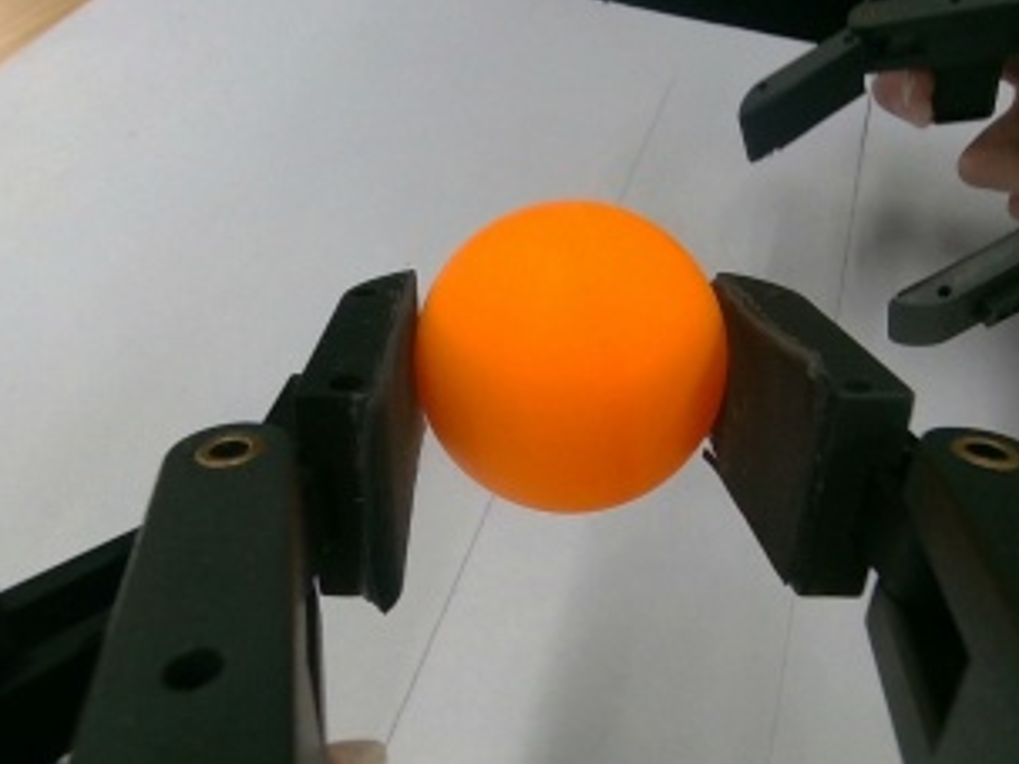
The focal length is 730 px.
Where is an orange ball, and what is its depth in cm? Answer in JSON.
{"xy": [570, 344], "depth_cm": 7.5}
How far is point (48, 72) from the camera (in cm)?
34.2
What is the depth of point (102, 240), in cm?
27.8
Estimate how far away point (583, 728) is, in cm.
18.7
